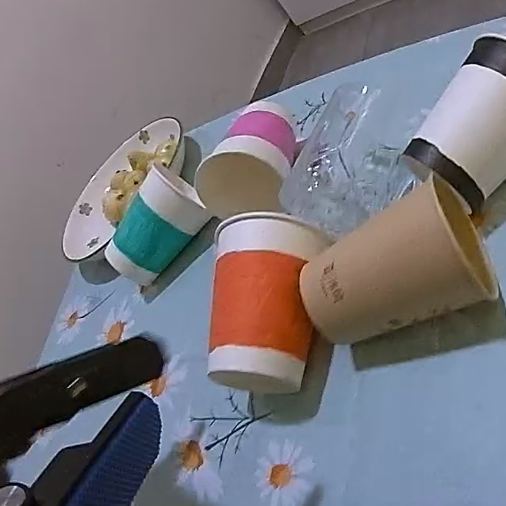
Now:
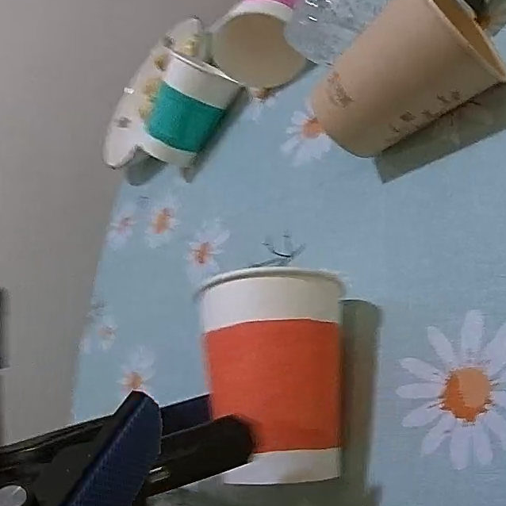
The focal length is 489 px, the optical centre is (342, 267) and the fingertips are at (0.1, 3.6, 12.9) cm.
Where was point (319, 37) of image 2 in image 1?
[313, 204]
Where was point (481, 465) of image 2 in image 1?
out of view
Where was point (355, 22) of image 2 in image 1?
[354, 201]
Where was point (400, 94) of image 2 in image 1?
[392, 299]
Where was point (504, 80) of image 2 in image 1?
[492, 298]
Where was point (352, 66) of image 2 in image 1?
[349, 260]
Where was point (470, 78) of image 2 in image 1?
[462, 294]
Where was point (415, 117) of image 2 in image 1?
[403, 322]
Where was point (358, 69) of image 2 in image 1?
[355, 265]
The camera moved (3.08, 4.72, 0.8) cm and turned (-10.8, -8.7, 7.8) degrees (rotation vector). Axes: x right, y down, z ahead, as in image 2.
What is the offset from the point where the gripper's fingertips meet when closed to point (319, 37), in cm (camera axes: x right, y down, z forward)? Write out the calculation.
Same point in image 1: (313, 204)
Lens distortion: too large to triangulate
Estimated depth ≈ 26.7 cm
Right of the camera ≈ -1.4 cm
Down from the camera ≈ -13.7 cm
From the fingertips = (right, down, depth) − fingertips = (-1.4, -13.7, 26.7) − (0.1, 3.6, 12.9) = (-1.5, -17.3, 13.8) cm
Would closing now pinch that exact spot? no
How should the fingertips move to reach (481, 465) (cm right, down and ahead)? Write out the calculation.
Same point in image 1: out of view, so can't triangulate
Estimated depth ≈ 17.5 cm
Right of the camera ≈ 5.5 cm
Down from the camera ≈ 7.8 cm
From the fingertips = (right, down, depth) − fingertips = (5.5, 7.8, 17.5) − (0.1, 3.6, 12.9) = (5.4, 4.2, 4.6) cm
Would closing now pinch that exact spot? no
